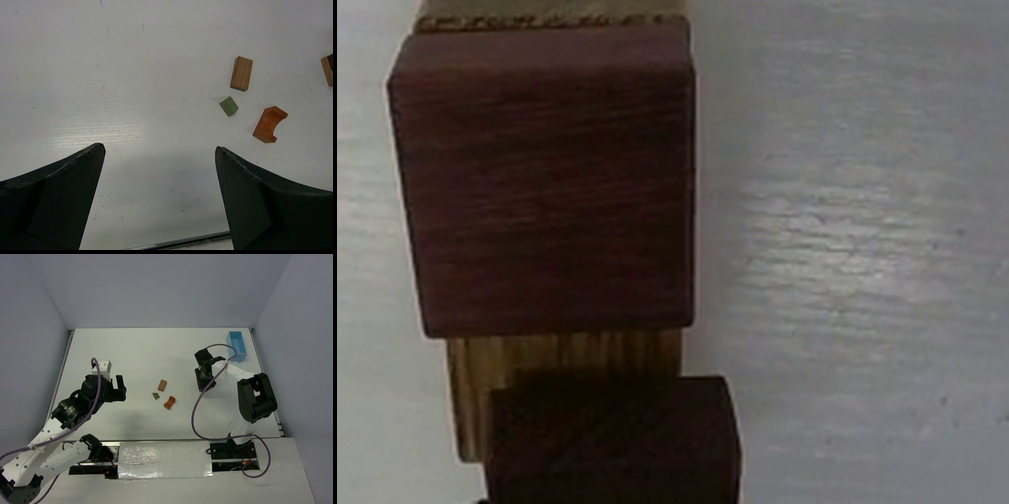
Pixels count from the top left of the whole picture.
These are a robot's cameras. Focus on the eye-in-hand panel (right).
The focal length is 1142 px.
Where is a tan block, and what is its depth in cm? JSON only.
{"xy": [477, 389], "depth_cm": 14.6}
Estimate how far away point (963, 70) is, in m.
0.14
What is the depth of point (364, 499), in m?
0.17
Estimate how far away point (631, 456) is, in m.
0.13
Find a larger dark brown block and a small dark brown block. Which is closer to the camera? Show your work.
Larger dark brown block: at (546, 175), depth ≈ 11.3 cm
Small dark brown block: at (613, 487), depth ≈ 13.4 cm
Depths: 11.3 < 13.4
Closer: larger dark brown block
